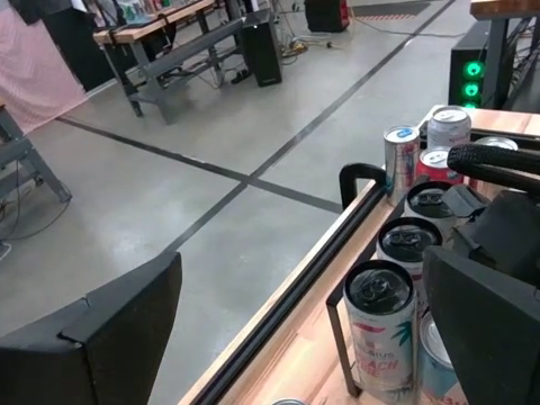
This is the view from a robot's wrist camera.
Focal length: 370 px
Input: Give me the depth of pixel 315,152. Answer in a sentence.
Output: The range from the camera to pixel 315,152 is 247.4 centimeters.
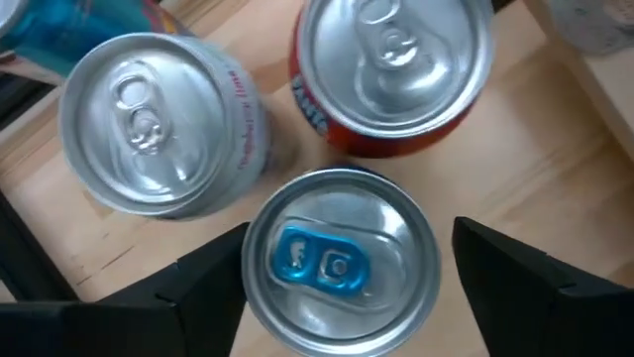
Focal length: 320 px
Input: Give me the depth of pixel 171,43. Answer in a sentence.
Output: The range from the camera to pixel 171,43 is 9.1 centimeters.
